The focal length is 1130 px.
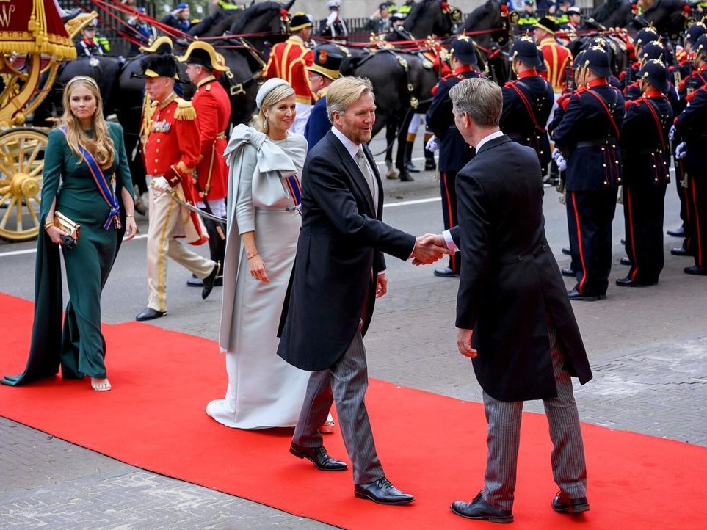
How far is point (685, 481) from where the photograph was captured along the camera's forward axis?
200 inches

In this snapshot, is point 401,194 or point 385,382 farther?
point 401,194

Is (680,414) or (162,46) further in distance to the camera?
(162,46)

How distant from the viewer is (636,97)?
33.9ft

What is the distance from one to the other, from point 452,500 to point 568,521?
0.54 meters

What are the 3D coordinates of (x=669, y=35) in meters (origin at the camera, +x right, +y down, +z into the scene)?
(4.96, -3.60, 17.72)

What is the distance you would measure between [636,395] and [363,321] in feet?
6.83

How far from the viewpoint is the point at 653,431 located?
587 centimetres

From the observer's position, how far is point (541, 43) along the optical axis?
632 inches

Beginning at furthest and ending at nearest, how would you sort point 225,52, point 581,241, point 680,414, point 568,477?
point 225,52 > point 581,241 > point 680,414 > point 568,477

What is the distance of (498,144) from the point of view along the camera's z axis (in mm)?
4643

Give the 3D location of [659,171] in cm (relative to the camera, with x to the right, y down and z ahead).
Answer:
(258, -79, 951)

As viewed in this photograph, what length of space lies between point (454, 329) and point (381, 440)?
2568mm

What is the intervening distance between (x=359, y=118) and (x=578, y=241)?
182 inches

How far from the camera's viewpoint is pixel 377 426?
240 inches

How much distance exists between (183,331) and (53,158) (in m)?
2.08

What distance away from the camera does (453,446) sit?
18.8 feet

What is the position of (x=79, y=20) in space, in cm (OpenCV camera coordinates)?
(-304, -271, 1247)

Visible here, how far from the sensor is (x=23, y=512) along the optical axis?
4997 mm

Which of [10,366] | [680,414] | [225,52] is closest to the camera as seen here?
[680,414]

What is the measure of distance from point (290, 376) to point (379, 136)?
55.5 ft

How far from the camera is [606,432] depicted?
5838 millimetres

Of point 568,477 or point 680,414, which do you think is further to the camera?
point 680,414
